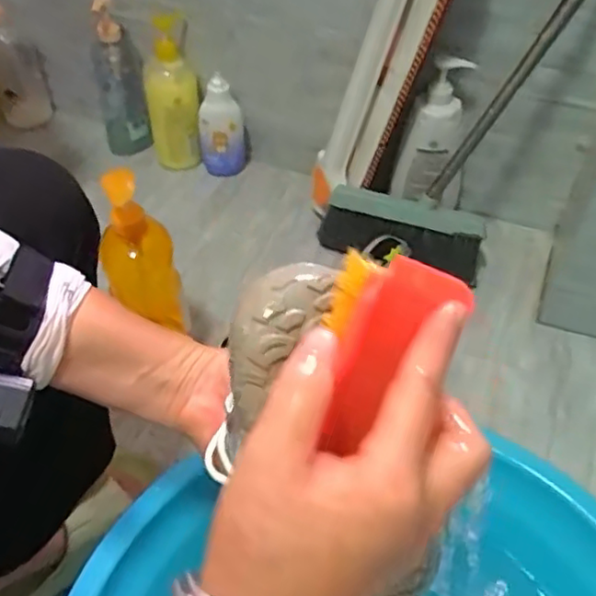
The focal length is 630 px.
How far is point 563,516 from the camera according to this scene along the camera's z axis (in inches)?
21.44

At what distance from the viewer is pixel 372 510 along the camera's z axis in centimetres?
21.8

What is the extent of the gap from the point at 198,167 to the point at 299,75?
25.2 centimetres

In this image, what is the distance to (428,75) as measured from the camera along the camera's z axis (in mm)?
878

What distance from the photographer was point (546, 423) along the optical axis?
0.801 meters

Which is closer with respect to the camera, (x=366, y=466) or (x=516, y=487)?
(x=366, y=466)

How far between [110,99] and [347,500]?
1.049 metres

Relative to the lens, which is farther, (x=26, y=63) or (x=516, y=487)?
(x=26, y=63)

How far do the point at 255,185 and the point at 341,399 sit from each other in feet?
2.871

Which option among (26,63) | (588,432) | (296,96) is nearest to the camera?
(588,432)

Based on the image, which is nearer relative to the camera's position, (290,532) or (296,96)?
(290,532)

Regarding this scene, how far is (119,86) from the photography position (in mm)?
1089

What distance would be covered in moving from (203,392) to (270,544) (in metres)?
0.197

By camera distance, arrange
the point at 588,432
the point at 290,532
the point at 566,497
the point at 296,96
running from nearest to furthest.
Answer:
the point at 290,532, the point at 566,497, the point at 588,432, the point at 296,96

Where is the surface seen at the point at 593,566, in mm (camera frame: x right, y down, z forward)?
(247, 224, 526)

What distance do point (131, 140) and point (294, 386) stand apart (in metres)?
0.997

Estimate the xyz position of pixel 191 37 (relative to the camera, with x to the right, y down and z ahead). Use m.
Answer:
(-0.171, -0.419, 1.014)

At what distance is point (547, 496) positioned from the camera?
55.4 centimetres

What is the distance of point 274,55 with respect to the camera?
99.1cm

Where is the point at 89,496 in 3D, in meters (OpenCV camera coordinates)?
(-0.215, 0.205, 0.651)

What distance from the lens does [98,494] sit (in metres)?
0.654

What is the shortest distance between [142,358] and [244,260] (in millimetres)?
618

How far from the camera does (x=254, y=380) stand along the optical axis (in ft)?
0.909
